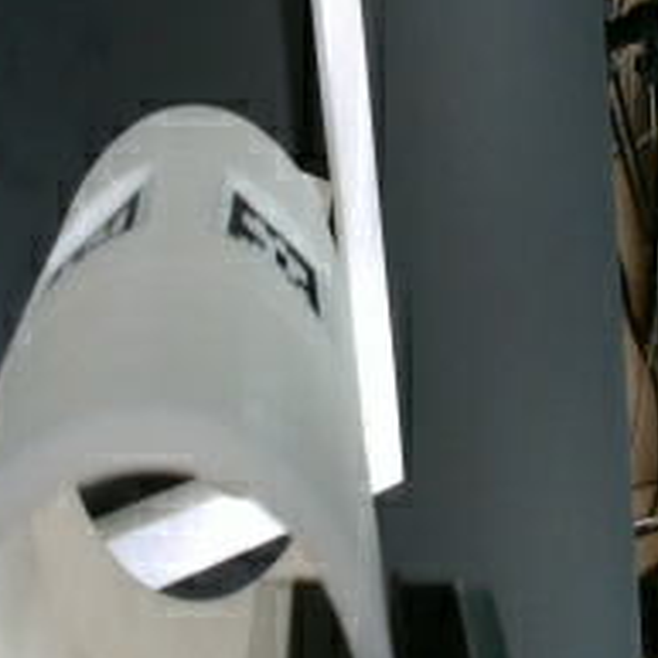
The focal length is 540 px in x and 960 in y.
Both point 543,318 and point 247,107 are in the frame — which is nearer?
point 247,107

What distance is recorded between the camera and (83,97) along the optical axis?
11.30 inches

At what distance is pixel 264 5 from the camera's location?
0.981ft

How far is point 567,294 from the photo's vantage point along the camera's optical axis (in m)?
0.34

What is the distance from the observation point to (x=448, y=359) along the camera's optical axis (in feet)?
1.08

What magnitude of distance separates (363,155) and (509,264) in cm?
11.1

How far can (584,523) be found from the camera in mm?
354

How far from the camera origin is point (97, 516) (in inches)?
11.85

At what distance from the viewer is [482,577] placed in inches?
13.52

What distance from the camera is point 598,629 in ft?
1.18

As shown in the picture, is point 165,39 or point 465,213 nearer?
point 165,39

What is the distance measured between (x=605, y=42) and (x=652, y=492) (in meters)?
0.98

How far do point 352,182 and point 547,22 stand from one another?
14.2cm

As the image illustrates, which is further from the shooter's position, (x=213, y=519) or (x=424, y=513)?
(x=424, y=513)

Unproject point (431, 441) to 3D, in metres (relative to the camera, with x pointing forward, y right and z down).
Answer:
(0.332, 0.063, 0.039)

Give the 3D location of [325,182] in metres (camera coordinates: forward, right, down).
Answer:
(0.299, -0.002, -0.046)

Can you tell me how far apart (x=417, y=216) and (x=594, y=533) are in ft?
0.56

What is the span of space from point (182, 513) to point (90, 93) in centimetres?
13.3

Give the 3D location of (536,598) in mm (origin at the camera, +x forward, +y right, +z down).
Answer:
(351, 136, 99)

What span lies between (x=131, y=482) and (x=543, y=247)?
25.9 cm

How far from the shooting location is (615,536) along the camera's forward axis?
358 millimetres
